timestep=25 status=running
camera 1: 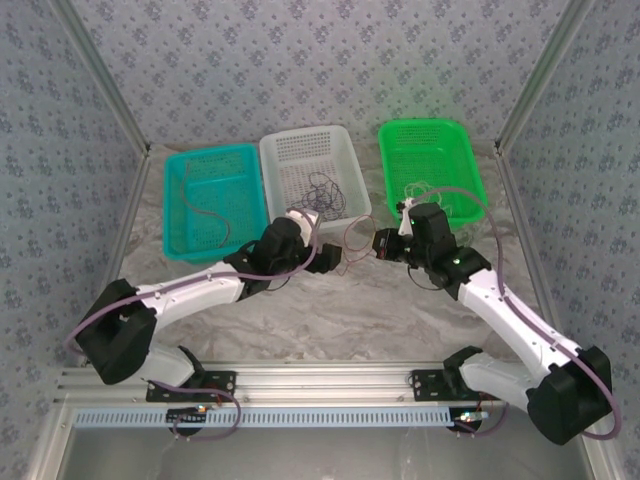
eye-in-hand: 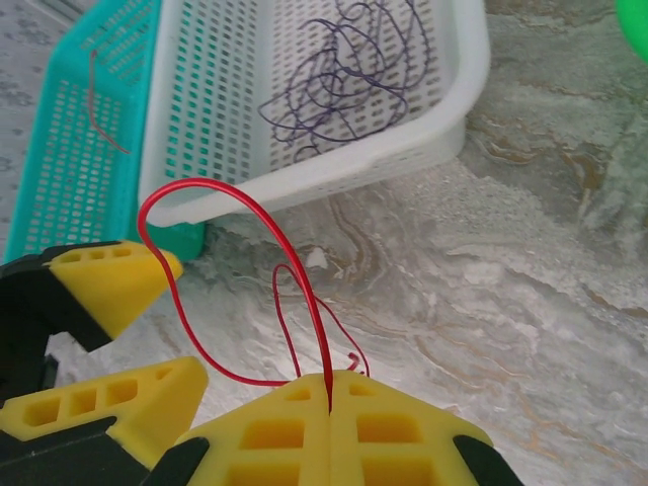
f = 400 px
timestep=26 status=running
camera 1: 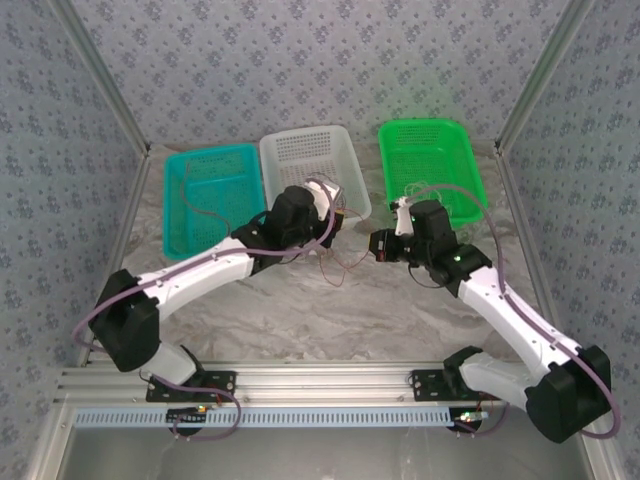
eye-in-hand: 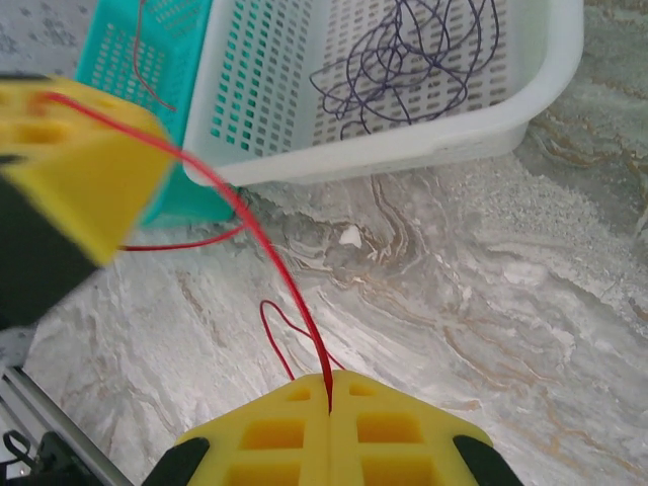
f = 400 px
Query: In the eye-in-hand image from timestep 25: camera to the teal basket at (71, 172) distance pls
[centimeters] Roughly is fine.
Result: approximately 51 cm
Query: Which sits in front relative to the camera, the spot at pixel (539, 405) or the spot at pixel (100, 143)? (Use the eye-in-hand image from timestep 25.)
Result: the spot at pixel (539, 405)
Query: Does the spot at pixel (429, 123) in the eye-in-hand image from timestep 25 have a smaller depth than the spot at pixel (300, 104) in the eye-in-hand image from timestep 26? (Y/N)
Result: Y
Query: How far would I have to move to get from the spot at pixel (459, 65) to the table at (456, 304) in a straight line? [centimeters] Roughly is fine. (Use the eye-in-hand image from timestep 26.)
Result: approximately 18 cm
